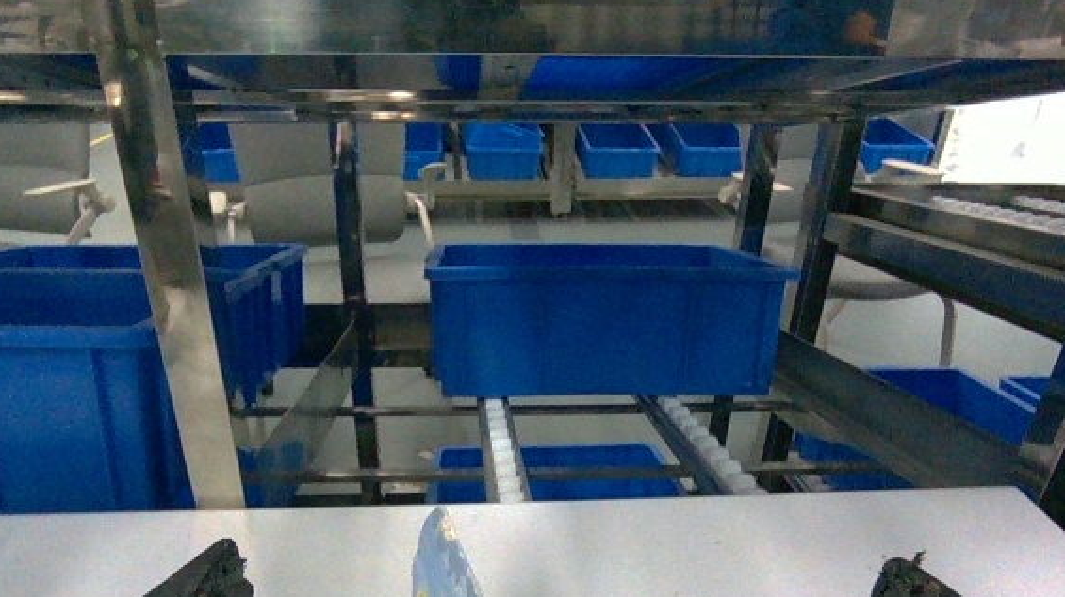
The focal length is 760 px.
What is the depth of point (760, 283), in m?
0.943
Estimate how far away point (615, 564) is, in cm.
51.9
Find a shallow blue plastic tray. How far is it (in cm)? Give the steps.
Position in the image: (528, 338)
Edge pixels: (432, 321), (777, 321)
Span in the image = 777 - 432 = 345 px
True span ~ 43.7 cm
Distance from the camera = focal length * true span / span in the image = 760 * 43.7 / 345 = 96.3 cm
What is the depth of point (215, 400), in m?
0.520
